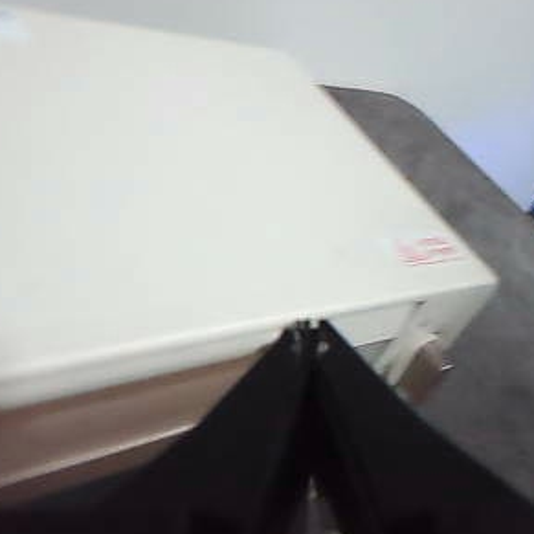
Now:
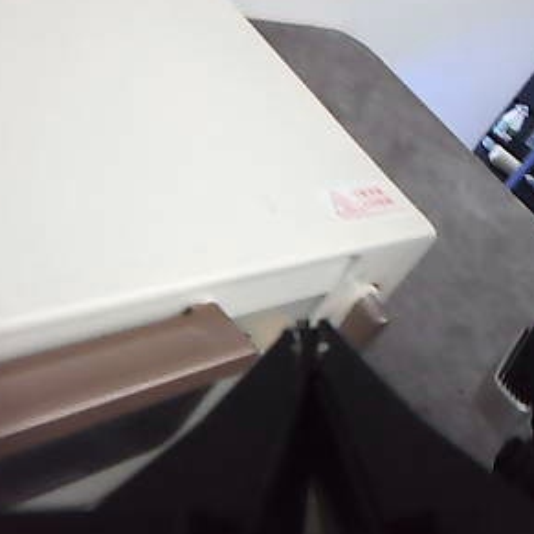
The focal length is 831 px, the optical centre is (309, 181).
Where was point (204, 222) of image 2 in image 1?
[280, 267]
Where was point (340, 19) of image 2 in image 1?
[394, 85]
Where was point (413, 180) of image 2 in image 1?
[469, 239]
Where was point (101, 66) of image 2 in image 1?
[183, 123]
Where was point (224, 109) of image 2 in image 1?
[294, 163]
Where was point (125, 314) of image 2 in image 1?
[210, 349]
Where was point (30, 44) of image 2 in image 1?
[119, 103]
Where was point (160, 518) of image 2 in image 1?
on the gripper
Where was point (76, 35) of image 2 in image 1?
[159, 95]
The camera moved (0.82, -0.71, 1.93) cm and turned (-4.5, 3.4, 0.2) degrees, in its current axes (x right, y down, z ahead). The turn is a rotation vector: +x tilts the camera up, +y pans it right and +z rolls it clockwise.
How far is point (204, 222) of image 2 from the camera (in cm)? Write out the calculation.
In image 1: (280, 267)
Lens distortion: small
Without the rotation = (280, 267) rotated by (4.5, -3.4, -0.2) degrees = (231, 202)
Parallax in x = 231 − 204 = 27 px
Pixels from centre = 231 − 309 = -78 px
Depth = (focal length × move right − pixels from centre × move ahead) ÷ parallax = (831 × 0.82 − (-78) × 1.93) ÷ 27 = (681.42 − (-150.54)) ÷ 27 = 831.96 ÷ 27 = 30.8 cm
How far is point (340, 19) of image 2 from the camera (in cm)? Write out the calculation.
In image 1: (394, 85)
Lens distortion: small
Without the rotation = (394, 85) rotated by (4.5, -3.4, -0.2) degrees = (345, 18)
Parallax in x = 345 − 340 = 5 px, too small to triangulate
Estimated depth ≈ 110.2 cm
